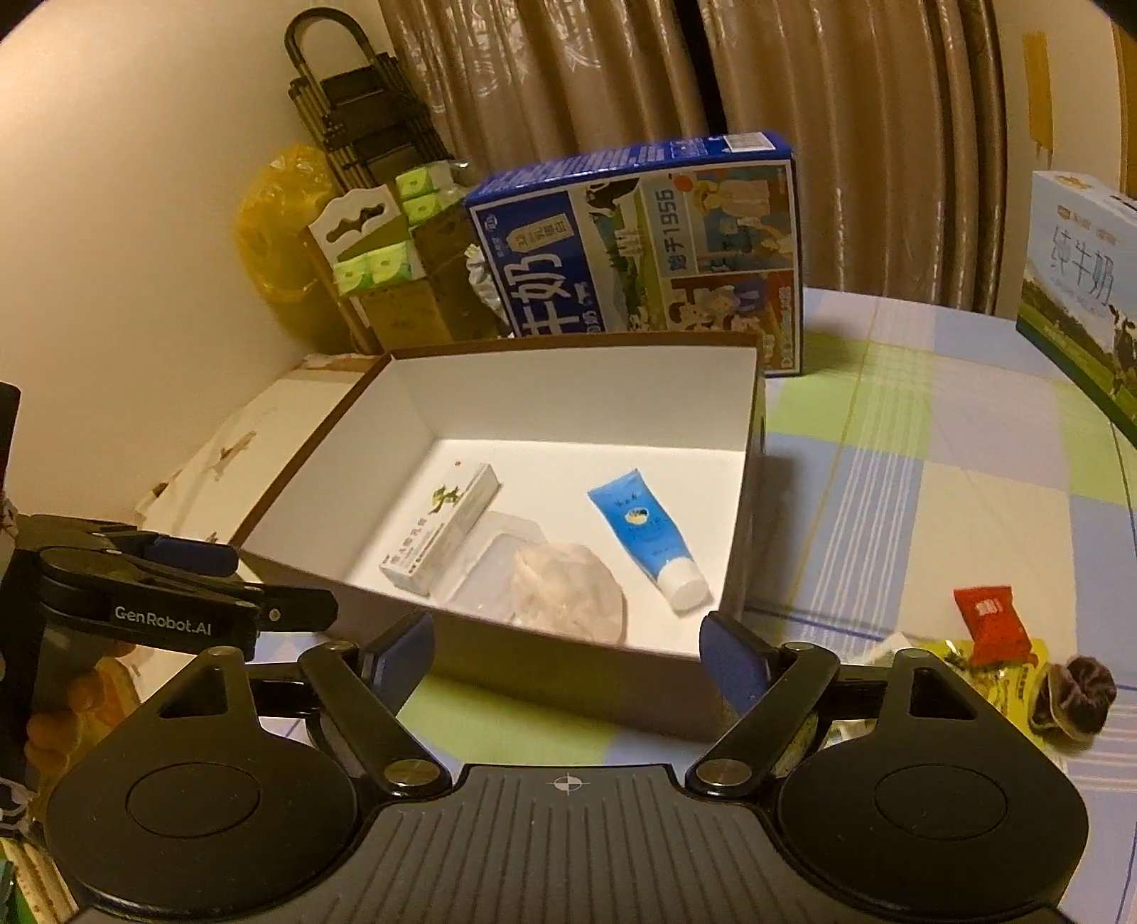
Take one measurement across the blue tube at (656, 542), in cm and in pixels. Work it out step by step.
True span: about 4.0 cm
Endpoints: (632, 559), (677, 528)
Span in the image = sqrt((677 - 632)^2 + (559 - 528)^2) = 55 px
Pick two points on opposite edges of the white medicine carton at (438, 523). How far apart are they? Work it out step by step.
True span: about 4.7 cm
Endpoints: (417, 509), (463, 539)
Span in the image = sqrt((463 - 417)^2 + (539 - 509)^2) = 55 px
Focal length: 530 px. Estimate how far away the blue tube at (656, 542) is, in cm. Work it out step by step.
Depth = focal length * true span / span in the image = 530 * 4.0 / 55 = 38.5 cm
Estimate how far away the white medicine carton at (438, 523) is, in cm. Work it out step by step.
Depth = focal length * true span / span in the image = 530 * 4.7 / 55 = 45.3 cm
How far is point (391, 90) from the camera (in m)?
1.500
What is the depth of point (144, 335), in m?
1.149
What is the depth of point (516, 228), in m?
0.420
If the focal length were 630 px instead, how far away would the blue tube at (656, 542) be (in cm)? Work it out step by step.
Depth = focal length * true span / span in the image = 630 * 4.0 / 55 = 45.8 cm
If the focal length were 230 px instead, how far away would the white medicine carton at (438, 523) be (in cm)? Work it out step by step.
Depth = focal length * true span / span in the image = 230 * 4.7 / 55 = 19.7 cm
